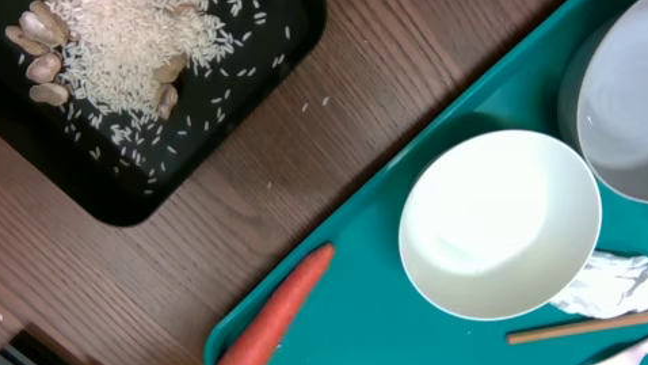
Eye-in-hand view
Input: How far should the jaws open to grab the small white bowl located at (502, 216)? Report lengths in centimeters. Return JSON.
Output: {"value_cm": 11.9}
